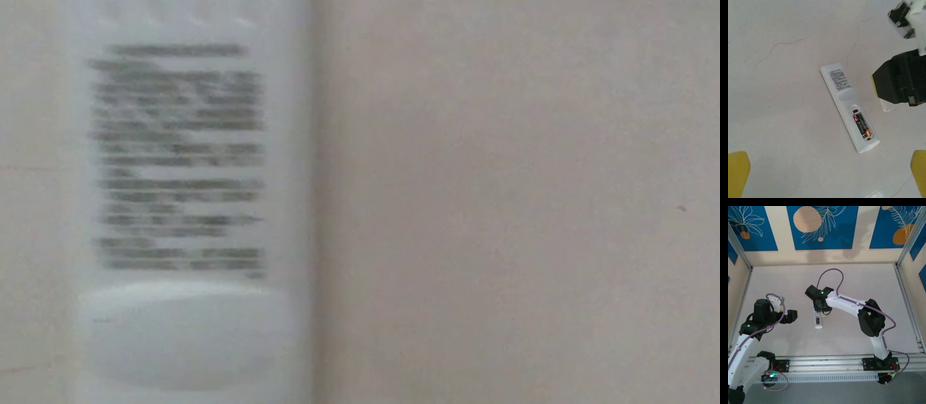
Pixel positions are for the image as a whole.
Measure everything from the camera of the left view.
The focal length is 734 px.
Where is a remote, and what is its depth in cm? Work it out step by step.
Location: (192, 248)
Opposite edges: (74, 238), (314, 229)
Apparent size = √((314 − 74)² + (238 − 229)²) = 240 px
True size ≈ 4.7 cm
Depth = focal length × true size / apparent size = 734 × 4.7 / 240 = 14.4 cm
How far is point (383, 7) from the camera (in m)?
0.152
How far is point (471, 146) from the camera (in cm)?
15.6
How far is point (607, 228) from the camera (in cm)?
15.8
